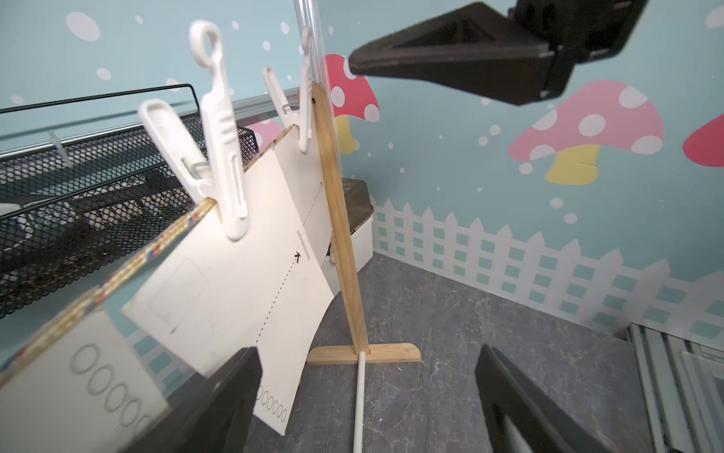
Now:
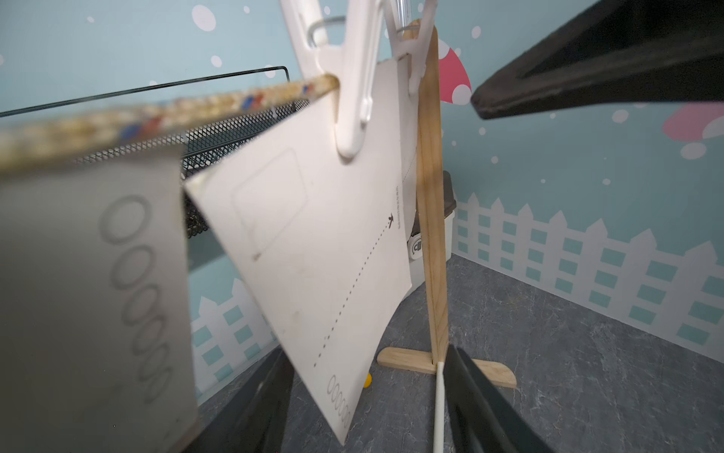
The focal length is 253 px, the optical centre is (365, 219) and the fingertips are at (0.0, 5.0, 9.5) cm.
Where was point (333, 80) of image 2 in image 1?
[212, 200]
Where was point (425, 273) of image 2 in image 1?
[338, 280]
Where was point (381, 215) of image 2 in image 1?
[285, 257]
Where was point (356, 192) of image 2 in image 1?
[252, 255]
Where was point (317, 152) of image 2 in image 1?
[210, 248]
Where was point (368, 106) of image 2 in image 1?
[243, 208]
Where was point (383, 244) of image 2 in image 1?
[293, 277]
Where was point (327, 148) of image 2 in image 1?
[218, 241]
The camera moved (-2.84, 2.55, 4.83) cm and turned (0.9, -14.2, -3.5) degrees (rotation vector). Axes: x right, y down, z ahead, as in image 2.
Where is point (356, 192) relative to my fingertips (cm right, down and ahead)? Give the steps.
In image 1: (252, 255)
Lens distortion: small, but non-square pixels can throw off triangulation
Estimated depth ~ 10.7 cm
Right of the camera = (x - centre x) * depth / focal length = (356 - 365) * 10.7 / 253 = -0.4 cm
Down from the camera = (y - centre y) * depth / focal length = (192 - 219) * 10.7 / 253 = -1.1 cm
From the fingertips = (right, down, depth) - fingertips = (-0.4, -1.1, 10.7) - (0.0, 5.0, 9.5) = (-0.4, -6.1, 1.2) cm
Between the fingers? no
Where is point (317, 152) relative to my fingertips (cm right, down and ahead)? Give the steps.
In image 1: (210, 248)
Lens distortion: small, but non-square pixels can throw off triangulation
Estimated depth ~ 7.9 cm
Right of the camera = (x - centre x) * depth / focal length = (317 - 365) * 7.9 / 253 = -1.5 cm
Down from the camera = (y - centre y) * depth / focal length = (152 - 219) * 7.9 / 253 = -2.1 cm
From the fingertips = (right, down, depth) - fingertips = (-1.5, -2.1, 7.9) - (0.0, 5.0, 9.5) = (-1.5, -7.1, -1.6) cm
Between the fingers? no
